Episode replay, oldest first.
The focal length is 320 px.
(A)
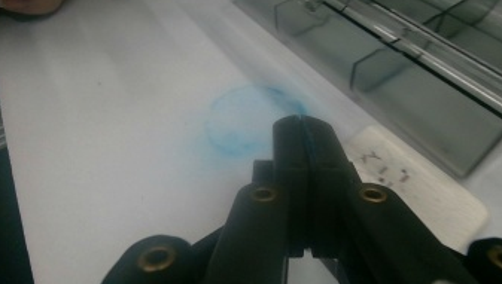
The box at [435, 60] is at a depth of 4 in.
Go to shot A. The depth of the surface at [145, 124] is 6 in.
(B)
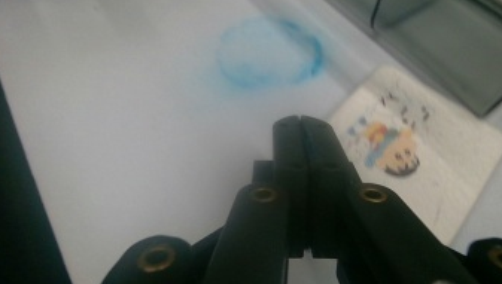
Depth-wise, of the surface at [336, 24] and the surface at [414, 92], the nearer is the surface at [414, 92].
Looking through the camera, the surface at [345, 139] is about 5 in away.
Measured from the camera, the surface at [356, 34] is 6 in away.
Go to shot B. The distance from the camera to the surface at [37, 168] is 5 in.
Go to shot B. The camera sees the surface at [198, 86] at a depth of 6 in.
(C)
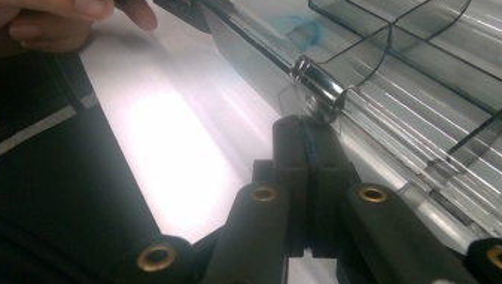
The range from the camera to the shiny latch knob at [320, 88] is 3 in.
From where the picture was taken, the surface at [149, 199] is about 6 in away.
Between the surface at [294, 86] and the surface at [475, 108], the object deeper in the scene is the surface at [475, 108].
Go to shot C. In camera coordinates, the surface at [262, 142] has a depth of 6 in.
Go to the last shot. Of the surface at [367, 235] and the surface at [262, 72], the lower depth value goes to the surface at [367, 235].
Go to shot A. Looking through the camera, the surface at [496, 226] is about 4 in away.
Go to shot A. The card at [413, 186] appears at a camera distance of 5 in.
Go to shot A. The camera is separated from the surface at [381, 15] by 4 in.
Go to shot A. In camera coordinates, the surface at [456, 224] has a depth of 4 in.
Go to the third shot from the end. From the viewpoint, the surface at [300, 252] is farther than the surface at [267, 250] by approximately 1 in.
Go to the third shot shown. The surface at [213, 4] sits 5 in from the camera.
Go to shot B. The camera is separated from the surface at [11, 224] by 5 in.
